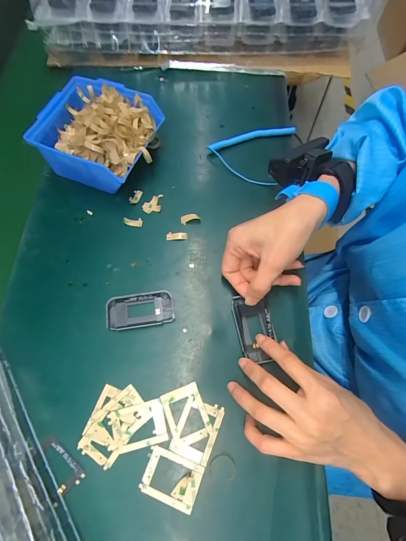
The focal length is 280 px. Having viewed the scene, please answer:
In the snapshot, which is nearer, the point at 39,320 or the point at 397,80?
the point at 39,320

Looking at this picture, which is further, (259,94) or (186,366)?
(259,94)

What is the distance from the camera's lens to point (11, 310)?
1.056 feet

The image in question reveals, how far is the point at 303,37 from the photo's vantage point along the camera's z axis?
45.6 cm

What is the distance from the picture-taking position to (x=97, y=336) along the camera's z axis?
30.6 cm

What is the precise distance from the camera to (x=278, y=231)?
27.8 centimetres

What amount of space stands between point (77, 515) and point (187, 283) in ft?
0.81

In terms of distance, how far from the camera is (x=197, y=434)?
269 millimetres

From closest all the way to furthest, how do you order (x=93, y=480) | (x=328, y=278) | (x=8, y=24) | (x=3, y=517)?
(x=3, y=517)
(x=93, y=480)
(x=328, y=278)
(x=8, y=24)

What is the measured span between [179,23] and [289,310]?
1.528 feet

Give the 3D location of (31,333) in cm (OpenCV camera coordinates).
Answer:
(-19.7, 7.2, 30.9)

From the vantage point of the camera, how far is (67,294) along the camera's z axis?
0.33m

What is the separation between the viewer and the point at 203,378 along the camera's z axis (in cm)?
29.0

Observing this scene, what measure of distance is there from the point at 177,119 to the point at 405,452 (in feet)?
1.62

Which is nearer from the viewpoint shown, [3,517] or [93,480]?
[3,517]

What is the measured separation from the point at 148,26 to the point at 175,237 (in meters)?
0.35

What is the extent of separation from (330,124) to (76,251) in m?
1.63

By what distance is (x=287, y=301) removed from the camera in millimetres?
320

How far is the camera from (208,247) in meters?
0.35

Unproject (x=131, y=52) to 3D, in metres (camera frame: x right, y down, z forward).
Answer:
(-0.118, -0.355, 0.470)

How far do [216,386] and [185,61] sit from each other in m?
0.49

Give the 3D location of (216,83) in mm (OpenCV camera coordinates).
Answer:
(22, -312, 485)

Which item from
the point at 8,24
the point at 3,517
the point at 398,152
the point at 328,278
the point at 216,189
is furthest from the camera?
the point at 8,24
